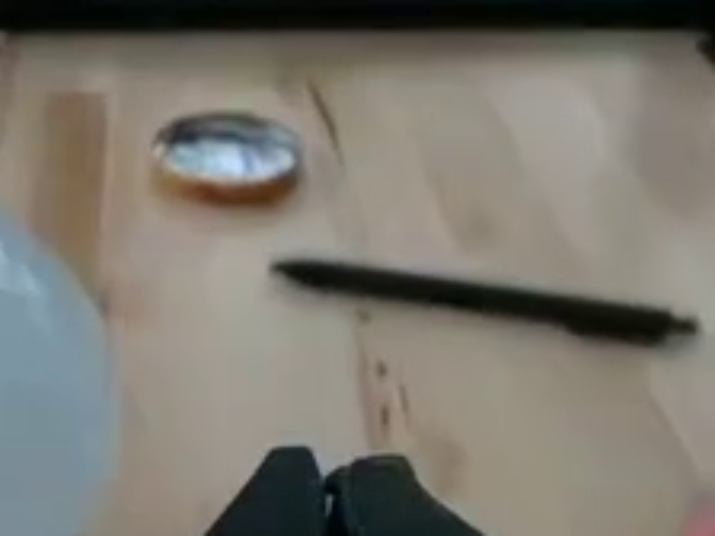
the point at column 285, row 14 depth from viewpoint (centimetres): 53.0
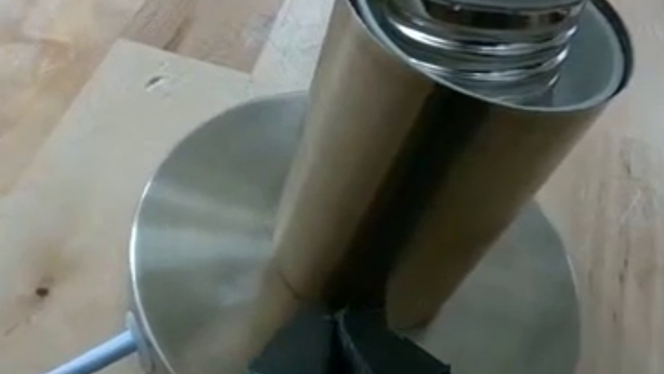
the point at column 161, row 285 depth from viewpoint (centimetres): 11.8
